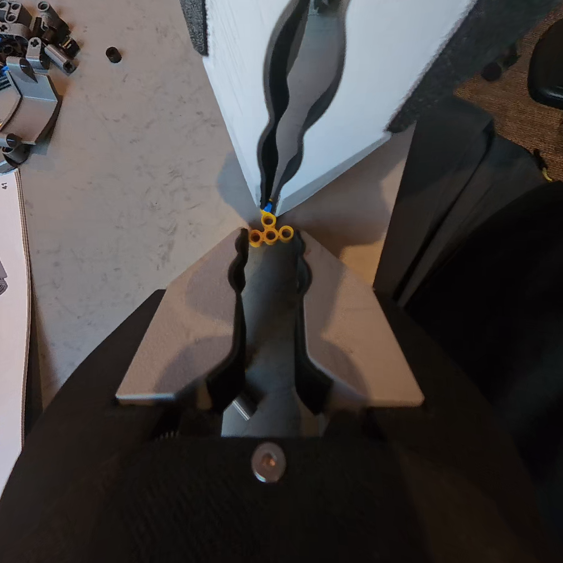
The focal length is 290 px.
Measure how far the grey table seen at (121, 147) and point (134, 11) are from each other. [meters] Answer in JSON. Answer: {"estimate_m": 0.091}
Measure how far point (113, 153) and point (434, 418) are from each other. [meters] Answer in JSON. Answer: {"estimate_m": 0.187}
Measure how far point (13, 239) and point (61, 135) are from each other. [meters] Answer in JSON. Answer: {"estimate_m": 0.064}
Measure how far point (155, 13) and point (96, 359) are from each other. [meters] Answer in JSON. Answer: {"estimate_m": 0.208}
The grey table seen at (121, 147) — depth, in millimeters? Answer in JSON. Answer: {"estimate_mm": 155}
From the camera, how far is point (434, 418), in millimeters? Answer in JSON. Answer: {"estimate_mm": 63}
